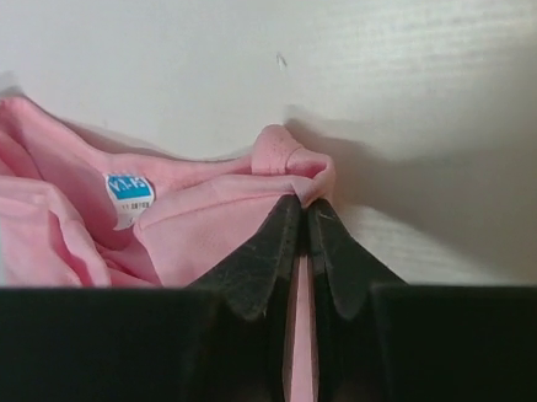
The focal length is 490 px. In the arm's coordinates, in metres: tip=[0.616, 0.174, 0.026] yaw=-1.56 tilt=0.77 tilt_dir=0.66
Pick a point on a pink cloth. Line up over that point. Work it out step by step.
Pink cloth: at (38, 173)
Spot straight below the gripper: (321, 196)
Error right in the image ≈ -0.152 m
Error up in the image ≈ -0.018 m, ignoring height (the point only appears above the landing spot because of the viewpoint)
Image right, in the arm's axes = (cos(yaw), sin(yaw)) = (cos(-1.56), sin(-1.56)) = (0.011, -1.000)
Image up, in the arm's axes = (-sin(yaw), cos(yaw)) = (1.000, 0.011)
Move = error right × image right + error up × image up = -0.152 × (0.011, -1.000) + (-0.018) × (1.000, 0.011) = (-0.020, 0.152) m
Goal = tip + move = (0.616, 0.174) + (-0.020, 0.152) = (0.596, 0.326) m
Distance to move = √((-0.020)² + 0.152²) = 0.153 m
Lined up before moving (within 0.02 m)? 0.153 ≥ 0.02, so no
